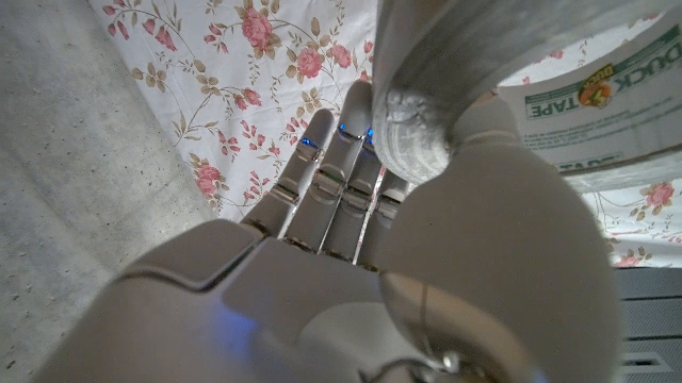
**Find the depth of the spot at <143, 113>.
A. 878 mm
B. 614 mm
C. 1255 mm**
B. 614 mm

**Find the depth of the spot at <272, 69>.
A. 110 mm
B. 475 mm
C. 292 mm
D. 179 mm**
B. 475 mm

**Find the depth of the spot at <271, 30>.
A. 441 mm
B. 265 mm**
A. 441 mm

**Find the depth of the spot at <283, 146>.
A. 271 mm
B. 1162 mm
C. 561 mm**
C. 561 mm

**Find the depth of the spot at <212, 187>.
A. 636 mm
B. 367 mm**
A. 636 mm

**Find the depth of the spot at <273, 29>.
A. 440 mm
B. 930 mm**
A. 440 mm

